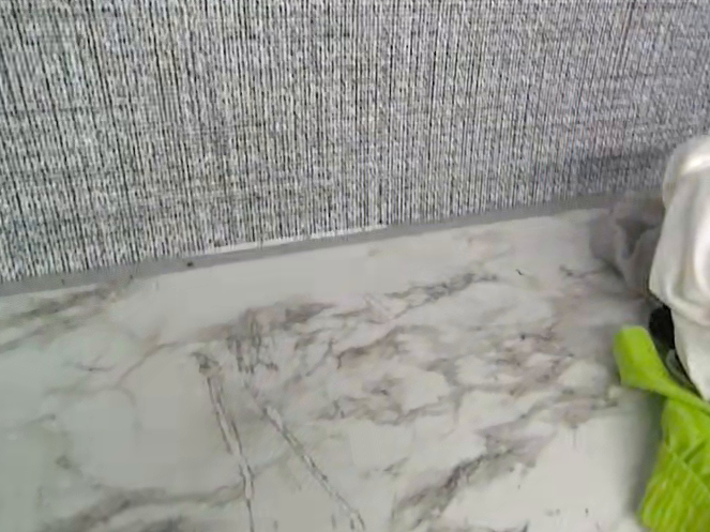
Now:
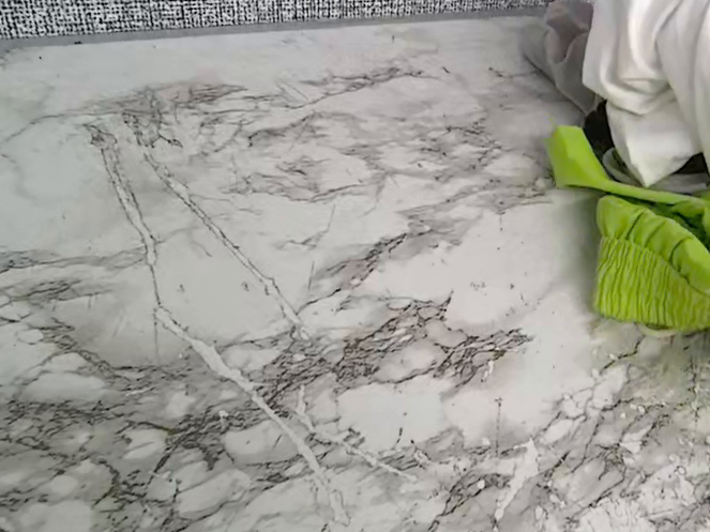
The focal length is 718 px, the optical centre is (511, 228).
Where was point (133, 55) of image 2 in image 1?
[237, 276]
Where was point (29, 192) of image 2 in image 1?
[143, 426]
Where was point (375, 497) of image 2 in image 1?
out of view
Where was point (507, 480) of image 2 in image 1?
out of view
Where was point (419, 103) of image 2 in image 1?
[494, 310]
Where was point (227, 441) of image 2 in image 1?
out of view
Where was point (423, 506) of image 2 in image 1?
out of view
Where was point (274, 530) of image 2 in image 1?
out of view
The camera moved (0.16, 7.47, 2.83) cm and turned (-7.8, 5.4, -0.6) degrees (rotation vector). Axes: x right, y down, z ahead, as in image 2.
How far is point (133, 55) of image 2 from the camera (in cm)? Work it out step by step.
Match in image 1: (237, 276)
Lens distortion: small, but non-square pixels can throw off triangulation
Depth ≈ 51.7 cm
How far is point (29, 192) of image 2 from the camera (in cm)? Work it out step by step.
Match in image 1: (143, 426)
Lens distortion: small, but non-square pixels can throw off triangulation
Depth ≈ 42.1 cm
